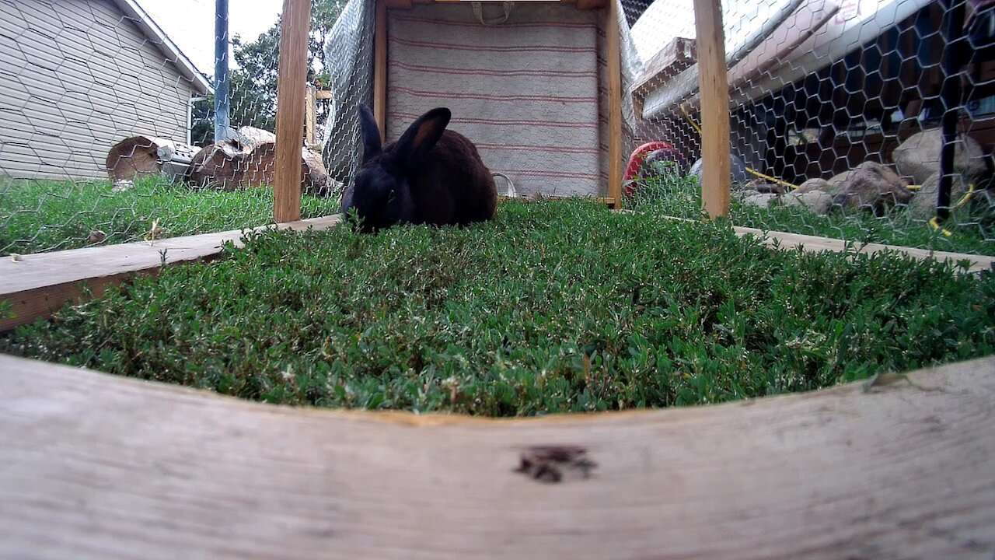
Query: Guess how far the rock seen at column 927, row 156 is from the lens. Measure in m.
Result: 1.91 m.
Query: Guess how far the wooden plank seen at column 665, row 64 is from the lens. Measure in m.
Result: 2.71 m.
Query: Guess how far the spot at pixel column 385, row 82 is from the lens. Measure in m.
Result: 2.37 m.
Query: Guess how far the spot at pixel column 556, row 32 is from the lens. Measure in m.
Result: 2.53 m.
